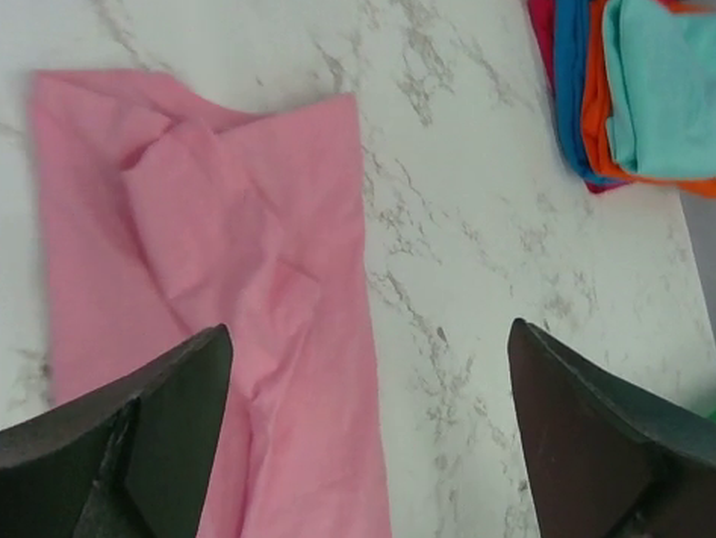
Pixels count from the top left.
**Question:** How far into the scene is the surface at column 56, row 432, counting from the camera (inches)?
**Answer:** Estimated at 3.2in.

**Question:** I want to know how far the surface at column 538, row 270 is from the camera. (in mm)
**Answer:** That's 575mm.

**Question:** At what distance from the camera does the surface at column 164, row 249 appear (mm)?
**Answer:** Close to 391mm.

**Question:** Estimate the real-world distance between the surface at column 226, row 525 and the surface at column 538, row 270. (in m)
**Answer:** That's roughly 0.360m.

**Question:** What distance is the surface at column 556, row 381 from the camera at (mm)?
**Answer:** Maybe 109mm.

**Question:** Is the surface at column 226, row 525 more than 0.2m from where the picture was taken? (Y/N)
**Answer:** Y.

